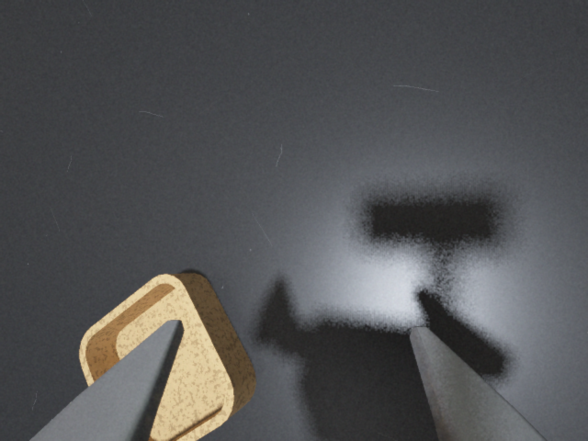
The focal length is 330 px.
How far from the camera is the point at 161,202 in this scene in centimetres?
24.5

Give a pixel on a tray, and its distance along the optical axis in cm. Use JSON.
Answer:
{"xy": [192, 363], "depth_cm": 21.7}

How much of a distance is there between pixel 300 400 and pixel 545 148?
0.614ft

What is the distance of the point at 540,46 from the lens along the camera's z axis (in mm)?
173

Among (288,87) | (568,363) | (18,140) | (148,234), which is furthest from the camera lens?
(18,140)

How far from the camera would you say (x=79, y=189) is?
276 millimetres

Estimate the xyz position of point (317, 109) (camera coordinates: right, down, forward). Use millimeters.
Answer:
(15, -70, 212)

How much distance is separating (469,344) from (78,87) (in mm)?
352

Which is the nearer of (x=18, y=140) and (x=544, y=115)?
(x=544, y=115)

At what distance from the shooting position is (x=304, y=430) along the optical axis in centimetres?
19.0

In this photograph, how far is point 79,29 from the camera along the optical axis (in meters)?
0.30

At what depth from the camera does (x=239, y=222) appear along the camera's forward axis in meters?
0.22

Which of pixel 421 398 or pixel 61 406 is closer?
pixel 421 398

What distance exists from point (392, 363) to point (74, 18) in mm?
385

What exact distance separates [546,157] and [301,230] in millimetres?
132

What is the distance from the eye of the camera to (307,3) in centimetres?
22.4

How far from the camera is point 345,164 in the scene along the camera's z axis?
20.1cm

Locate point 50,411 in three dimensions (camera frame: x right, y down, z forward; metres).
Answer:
(-0.188, 0.147, 0.258)
